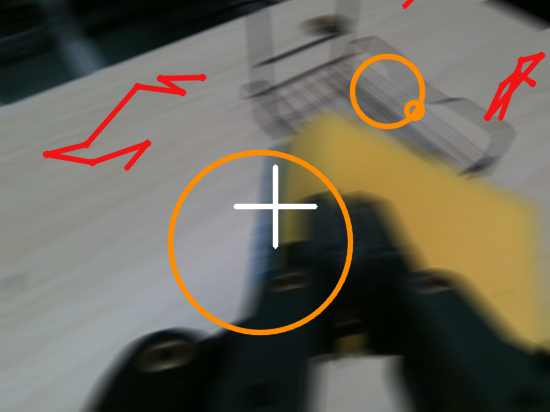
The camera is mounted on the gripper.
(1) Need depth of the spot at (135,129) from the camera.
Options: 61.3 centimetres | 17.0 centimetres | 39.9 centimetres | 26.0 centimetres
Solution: 39.9 centimetres
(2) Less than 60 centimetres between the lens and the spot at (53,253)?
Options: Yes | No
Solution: Yes
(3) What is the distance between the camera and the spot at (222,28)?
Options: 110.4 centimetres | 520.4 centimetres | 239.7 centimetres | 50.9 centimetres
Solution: 50.9 centimetres
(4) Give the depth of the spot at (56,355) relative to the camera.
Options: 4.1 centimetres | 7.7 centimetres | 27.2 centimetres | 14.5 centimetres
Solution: 27.2 centimetres
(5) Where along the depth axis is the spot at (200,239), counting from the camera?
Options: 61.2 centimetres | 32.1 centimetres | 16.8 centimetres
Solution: 32.1 centimetres
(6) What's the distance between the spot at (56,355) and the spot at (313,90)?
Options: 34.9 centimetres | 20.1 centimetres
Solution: 34.9 centimetres
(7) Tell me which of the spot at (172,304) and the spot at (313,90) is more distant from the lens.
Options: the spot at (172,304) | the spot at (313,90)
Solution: the spot at (313,90)
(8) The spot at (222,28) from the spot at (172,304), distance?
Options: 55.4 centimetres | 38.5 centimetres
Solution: 38.5 centimetres
